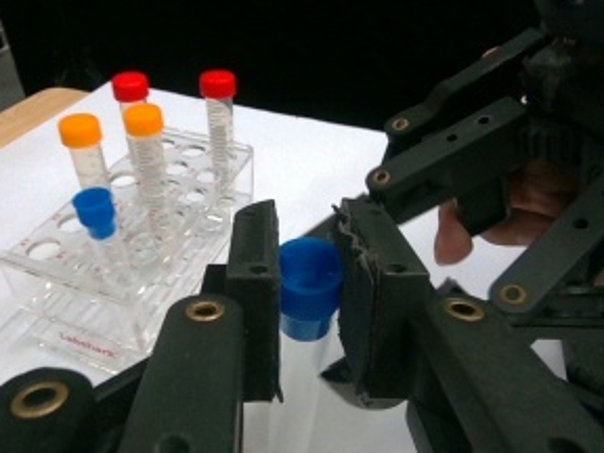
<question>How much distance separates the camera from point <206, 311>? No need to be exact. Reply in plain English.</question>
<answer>About 7 cm from the camera.</answer>
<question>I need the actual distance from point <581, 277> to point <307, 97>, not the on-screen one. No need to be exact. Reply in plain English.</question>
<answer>Approximately 92 cm.</answer>
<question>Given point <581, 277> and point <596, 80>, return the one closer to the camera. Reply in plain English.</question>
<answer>Point <581, 277> is closer.</answer>
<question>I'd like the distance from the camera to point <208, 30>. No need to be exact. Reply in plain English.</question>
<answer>The camera is 102 cm from point <208, 30>.</answer>
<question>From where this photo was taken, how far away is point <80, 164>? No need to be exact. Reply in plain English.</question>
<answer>Point <80, 164> sits about 24 cm away.</answer>
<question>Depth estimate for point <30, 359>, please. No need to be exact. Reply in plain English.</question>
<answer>Somewhere near 25 cm.</answer>
